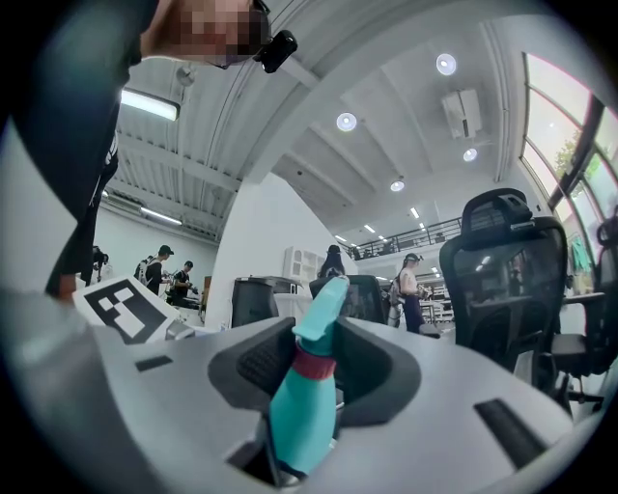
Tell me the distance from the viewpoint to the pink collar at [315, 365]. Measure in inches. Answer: About 3.3 in
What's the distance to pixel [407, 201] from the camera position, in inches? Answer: About 198.0 in
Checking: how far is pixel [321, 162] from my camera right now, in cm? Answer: About 449.1 cm
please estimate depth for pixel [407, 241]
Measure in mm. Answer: About 5125 mm
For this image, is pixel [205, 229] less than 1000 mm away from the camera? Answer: No
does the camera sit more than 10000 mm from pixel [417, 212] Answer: No
